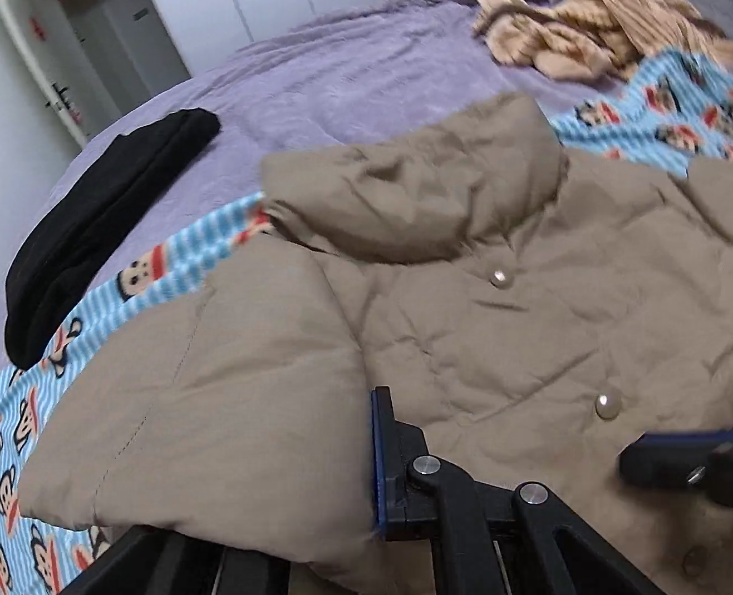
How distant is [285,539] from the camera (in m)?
0.055

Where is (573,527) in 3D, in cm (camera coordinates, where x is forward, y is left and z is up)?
(5.1, -4.5, -4.9)

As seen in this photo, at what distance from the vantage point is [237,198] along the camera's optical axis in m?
0.344

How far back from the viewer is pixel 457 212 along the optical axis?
8.07 inches

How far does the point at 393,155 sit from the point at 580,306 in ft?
0.509

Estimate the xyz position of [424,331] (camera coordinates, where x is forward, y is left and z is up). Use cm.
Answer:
(18.5, -3.2, -1.8)

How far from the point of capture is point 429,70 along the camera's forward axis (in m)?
0.490

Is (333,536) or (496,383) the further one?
(496,383)

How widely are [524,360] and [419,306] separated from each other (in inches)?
2.61

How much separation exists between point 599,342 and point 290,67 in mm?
752

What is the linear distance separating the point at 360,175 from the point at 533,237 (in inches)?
4.87

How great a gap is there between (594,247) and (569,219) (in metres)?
0.028

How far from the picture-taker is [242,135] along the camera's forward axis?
0.452 m

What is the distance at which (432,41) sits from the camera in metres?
0.615

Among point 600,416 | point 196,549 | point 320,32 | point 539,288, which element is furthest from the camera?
point 320,32

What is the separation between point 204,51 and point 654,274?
6.992ft

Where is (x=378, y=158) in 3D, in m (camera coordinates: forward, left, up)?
(0.216, -0.008, 0.093)

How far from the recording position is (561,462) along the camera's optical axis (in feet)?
0.417

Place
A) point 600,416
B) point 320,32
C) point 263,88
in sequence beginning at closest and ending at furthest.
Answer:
point 600,416
point 263,88
point 320,32

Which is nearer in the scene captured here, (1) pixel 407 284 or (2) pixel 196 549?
(2) pixel 196 549

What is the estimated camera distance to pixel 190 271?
0.265 metres

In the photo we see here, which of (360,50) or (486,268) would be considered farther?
(360,50)

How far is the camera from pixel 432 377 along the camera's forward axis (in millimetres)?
170
